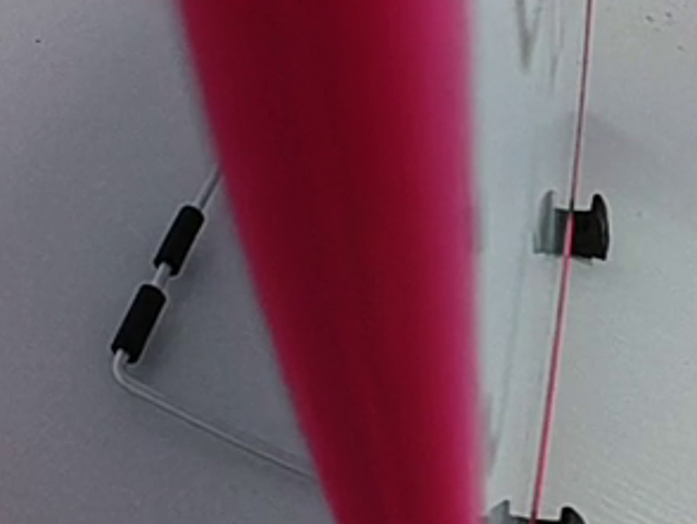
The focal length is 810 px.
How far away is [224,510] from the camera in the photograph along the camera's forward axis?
0.249m

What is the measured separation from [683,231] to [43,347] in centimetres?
30.3

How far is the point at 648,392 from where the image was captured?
1.034 ft

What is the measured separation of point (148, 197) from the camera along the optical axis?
1.047 ft

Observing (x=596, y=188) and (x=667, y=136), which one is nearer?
(x=596, y=188)

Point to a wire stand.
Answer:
[141, 321]

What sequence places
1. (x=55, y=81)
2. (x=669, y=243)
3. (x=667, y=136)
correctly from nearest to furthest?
(x=55, y=81)
(x=669, y=243)
(x=667, y=136)

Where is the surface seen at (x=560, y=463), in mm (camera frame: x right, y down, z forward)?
(77, 75, 285)

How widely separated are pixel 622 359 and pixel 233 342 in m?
0.160

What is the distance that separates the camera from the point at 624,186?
0.395 metres

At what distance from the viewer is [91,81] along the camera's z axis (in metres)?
0.351

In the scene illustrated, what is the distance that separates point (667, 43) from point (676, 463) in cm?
32.0

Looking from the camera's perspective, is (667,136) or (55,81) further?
(667,136)

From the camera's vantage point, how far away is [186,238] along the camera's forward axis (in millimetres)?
309

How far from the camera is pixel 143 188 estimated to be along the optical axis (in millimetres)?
322

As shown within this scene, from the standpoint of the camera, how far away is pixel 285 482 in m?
0.260

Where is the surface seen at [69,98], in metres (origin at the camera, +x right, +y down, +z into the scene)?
(-0.125, -0.070, 0.342)

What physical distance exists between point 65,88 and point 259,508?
205mm
